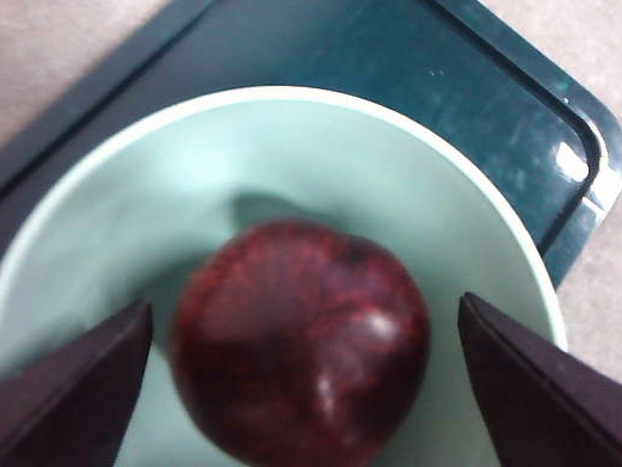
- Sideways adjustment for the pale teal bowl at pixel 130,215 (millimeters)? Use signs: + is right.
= -46
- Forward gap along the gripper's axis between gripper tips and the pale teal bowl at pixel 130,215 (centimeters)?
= 2.1
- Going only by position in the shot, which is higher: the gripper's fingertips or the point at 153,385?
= the gripper's fingertips
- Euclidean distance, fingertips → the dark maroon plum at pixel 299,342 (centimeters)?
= 1.6
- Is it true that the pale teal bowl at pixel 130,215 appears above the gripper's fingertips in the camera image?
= yes
